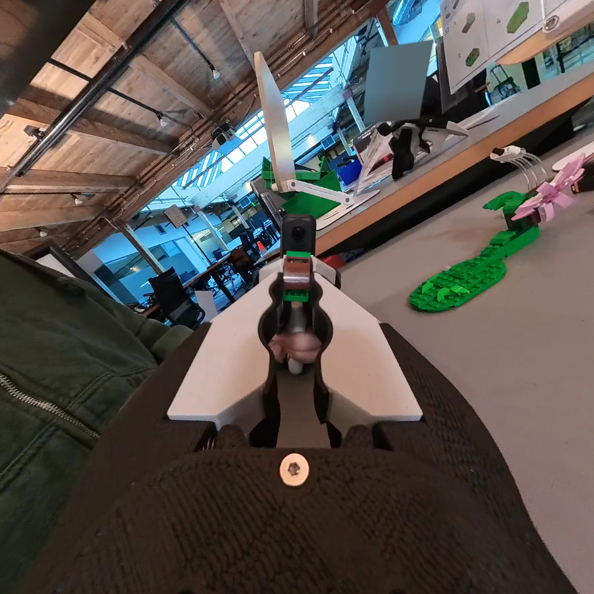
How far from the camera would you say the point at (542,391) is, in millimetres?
About 142mm
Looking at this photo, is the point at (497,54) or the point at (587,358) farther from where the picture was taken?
The point at (497,54)
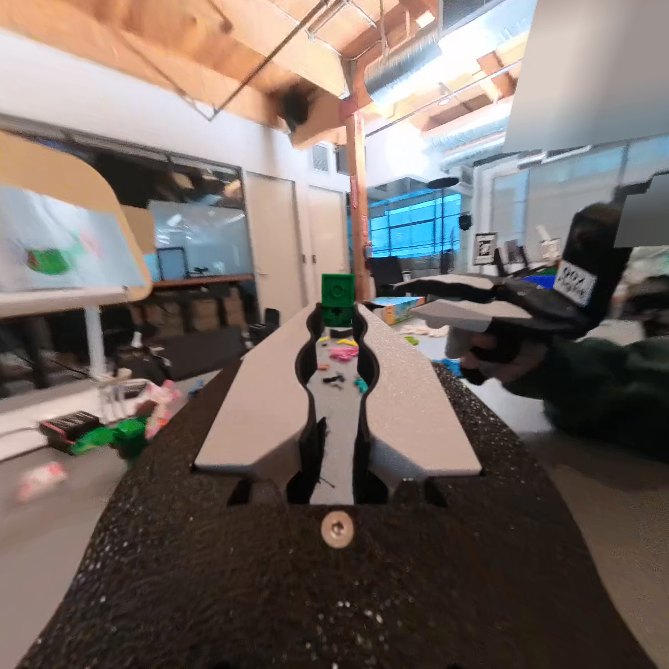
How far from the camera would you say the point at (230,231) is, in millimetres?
About 4124mm
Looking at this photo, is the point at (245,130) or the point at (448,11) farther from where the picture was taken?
The point at (245,130)
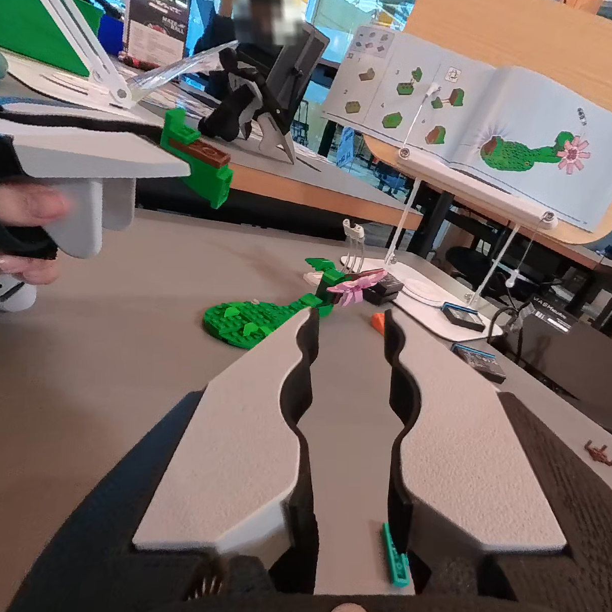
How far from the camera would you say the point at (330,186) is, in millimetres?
About 685mm
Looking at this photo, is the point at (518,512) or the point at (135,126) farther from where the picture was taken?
The point at (135,126)
